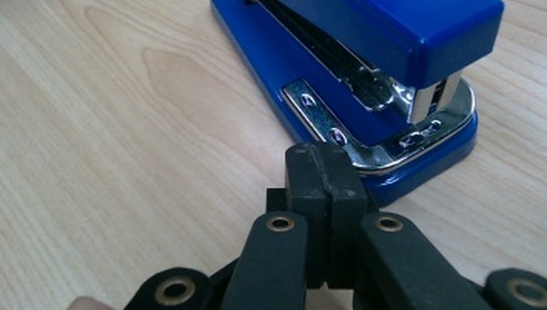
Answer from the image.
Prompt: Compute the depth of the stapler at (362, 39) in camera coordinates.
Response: About 0.084 meters.

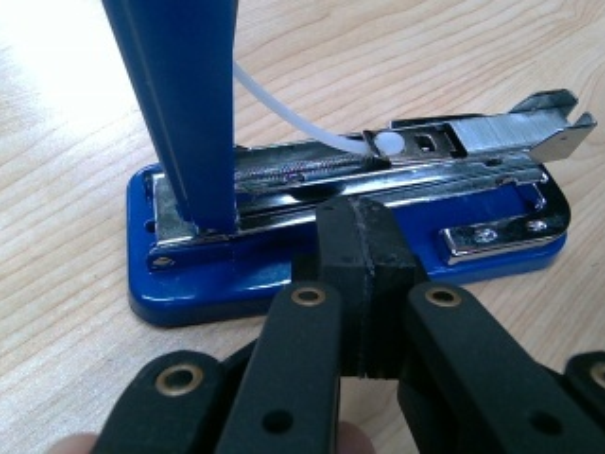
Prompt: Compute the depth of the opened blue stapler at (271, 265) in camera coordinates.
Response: About 0.107 meters.

